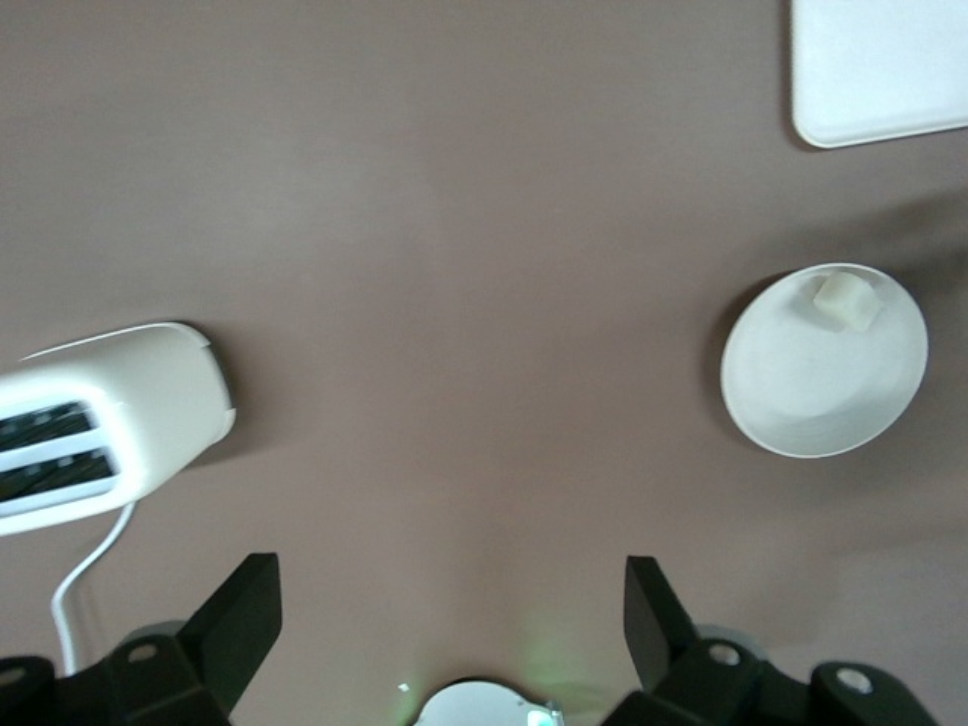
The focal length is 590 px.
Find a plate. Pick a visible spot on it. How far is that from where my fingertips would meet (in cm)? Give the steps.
Where the fingertips would meet: at (451, 591), depth ≈ 16.4 cm
Plate: at (814, 386), depth ≈ 59.9 cm
Ahead = object depth - fingertip depth = 59.9 - 16.4 = 43.5 cm
Right of the fingertips ≈ 34.5 cm
Down from the fingertips ≈ -4.5 cm
Straight-line distance = √(ahead² + right² + down²) = √(43.5² + 34.5² + (-4.5)²) = 55.7 cm
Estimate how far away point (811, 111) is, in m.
0.522
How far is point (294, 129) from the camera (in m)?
0.540
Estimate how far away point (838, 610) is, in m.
0.678
